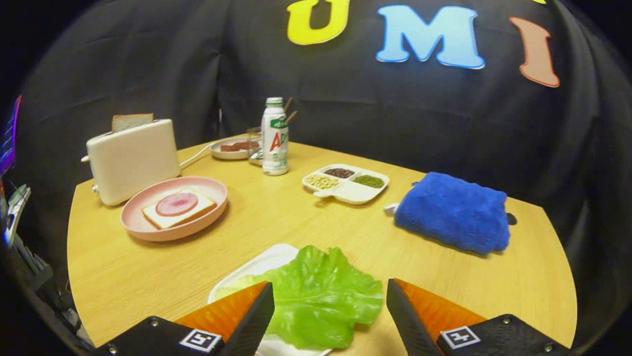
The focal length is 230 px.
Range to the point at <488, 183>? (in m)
roughly 0.521 meters
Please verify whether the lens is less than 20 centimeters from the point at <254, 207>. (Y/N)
N
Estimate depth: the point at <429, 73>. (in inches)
roughly 19.6 inches
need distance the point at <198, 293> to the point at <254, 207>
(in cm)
roughly 19.6 centimeters
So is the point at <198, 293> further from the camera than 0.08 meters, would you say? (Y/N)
Y
